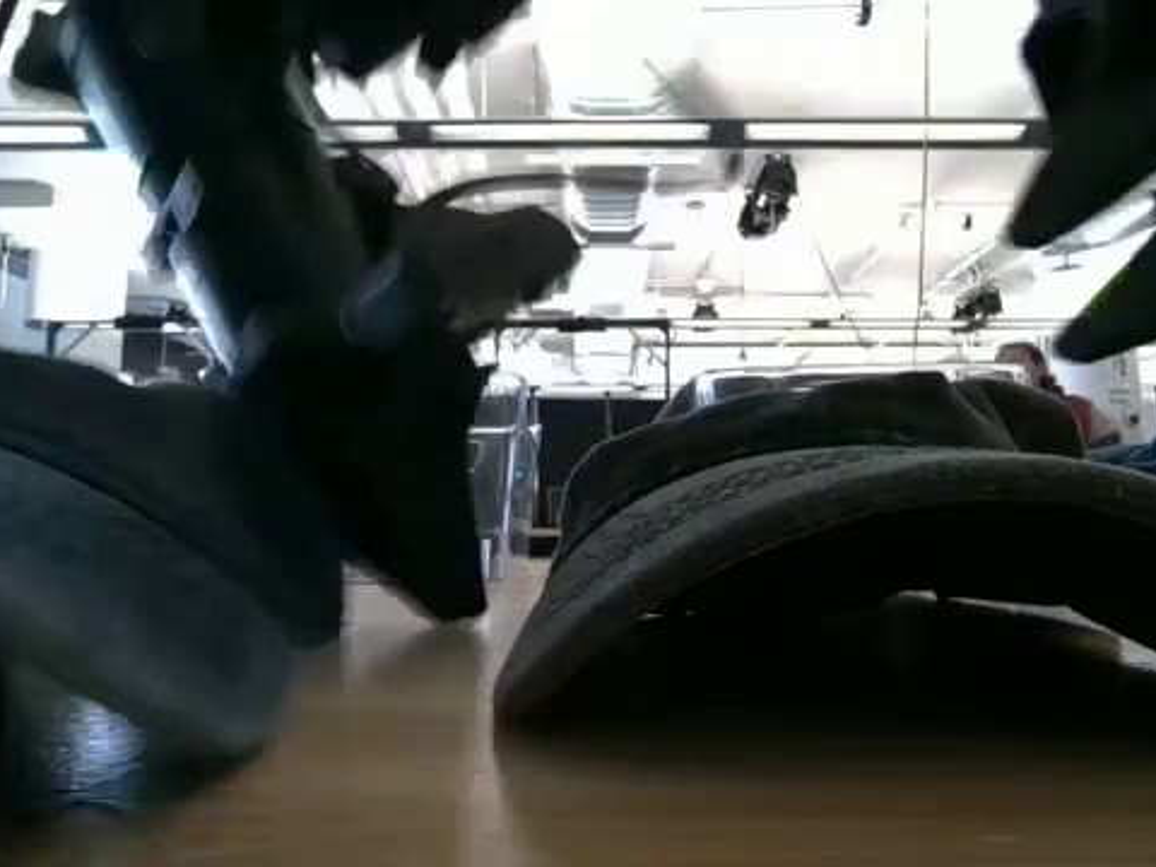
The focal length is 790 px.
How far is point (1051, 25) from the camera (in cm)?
24.6
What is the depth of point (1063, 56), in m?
0.251
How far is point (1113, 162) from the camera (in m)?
0.172
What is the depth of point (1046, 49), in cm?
25.2
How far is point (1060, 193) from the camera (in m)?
0.179
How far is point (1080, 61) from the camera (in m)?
0.249
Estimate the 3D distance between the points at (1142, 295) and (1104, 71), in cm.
5.6
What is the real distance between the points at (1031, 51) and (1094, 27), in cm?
1.8
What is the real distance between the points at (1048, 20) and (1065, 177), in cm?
9.9
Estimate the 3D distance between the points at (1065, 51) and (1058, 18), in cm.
1.3
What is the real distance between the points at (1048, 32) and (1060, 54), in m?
0.008
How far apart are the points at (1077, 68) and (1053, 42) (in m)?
0.012
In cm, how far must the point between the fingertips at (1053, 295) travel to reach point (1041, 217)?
2.3
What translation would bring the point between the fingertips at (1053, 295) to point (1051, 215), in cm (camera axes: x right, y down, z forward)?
-0.9, -1.5, -1.5
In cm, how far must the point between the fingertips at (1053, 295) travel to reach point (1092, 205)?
2.4
